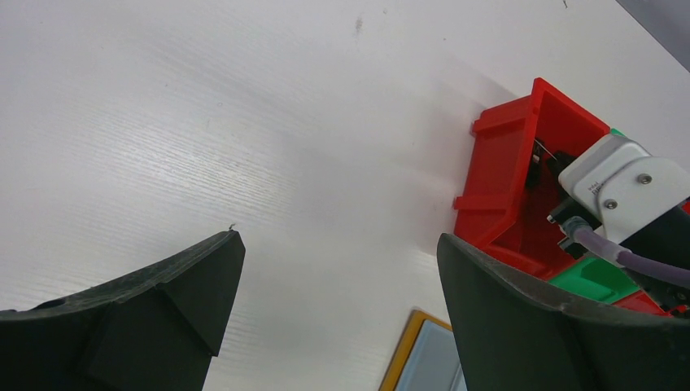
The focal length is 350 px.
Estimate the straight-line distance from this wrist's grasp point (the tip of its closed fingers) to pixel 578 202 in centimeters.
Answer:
15.1

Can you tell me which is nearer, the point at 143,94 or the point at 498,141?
the point at 143,94

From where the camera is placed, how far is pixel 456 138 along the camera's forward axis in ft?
1.253

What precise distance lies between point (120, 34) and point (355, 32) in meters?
0.195

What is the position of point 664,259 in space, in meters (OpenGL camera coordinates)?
(0.180, -0.034, -0.200)

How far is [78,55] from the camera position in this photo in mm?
243

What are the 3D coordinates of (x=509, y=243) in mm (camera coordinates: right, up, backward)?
(184, -51, -405)

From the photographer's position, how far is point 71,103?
0.787ft

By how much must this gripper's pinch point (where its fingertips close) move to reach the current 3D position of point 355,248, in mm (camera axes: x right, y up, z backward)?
(10, -28, -177)

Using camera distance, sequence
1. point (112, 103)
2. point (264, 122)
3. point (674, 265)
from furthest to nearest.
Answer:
point (264, 122) > point (112, 103) > point (674, 265)

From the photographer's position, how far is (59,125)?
23.6 cm

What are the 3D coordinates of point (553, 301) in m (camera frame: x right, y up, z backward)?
(0.044, -0.022, -0.075)

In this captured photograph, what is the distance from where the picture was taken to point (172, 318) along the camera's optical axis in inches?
3.64

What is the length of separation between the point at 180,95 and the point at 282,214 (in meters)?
0.122

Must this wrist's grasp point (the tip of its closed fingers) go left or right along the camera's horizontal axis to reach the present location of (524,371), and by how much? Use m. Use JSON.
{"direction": "right", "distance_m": 0.041}

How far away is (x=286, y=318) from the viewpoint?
0.296m

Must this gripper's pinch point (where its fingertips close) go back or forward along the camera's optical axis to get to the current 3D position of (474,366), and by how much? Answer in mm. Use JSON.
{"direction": "back", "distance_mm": 46}

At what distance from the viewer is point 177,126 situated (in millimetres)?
267

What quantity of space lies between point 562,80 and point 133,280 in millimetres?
532

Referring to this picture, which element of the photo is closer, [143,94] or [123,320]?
[123,320]

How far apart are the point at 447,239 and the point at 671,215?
0.150 m

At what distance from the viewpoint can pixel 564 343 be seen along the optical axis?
5.9 centimetres

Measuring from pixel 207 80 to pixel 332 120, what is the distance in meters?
0.109

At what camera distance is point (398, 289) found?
34.4cm

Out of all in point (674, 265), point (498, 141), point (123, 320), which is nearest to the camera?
point (123, 320)

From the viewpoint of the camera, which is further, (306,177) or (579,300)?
(306,177)

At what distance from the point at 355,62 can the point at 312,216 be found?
15.2 centimetres
